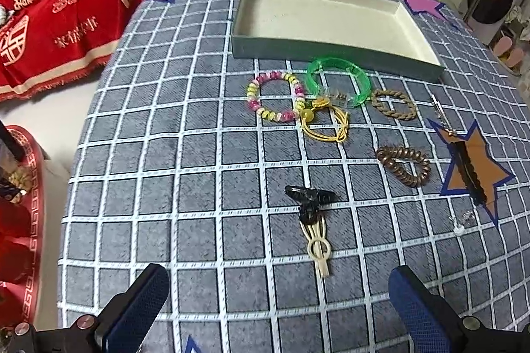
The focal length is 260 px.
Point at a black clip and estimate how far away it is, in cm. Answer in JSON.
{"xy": [311, 198], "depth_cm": 21.2}
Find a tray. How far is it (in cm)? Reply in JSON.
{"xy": [294, 21], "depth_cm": 33.7}
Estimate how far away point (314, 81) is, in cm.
28.8
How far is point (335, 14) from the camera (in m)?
0.358
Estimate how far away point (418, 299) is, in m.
0.080
